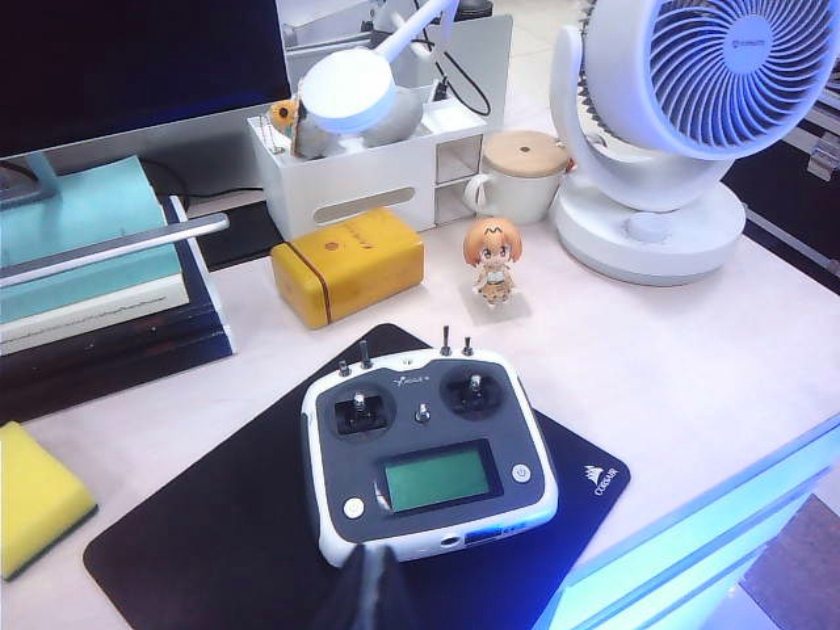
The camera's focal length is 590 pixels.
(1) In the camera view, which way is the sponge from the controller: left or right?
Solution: Left.
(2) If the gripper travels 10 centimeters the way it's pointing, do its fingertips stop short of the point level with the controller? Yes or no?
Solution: Yes.
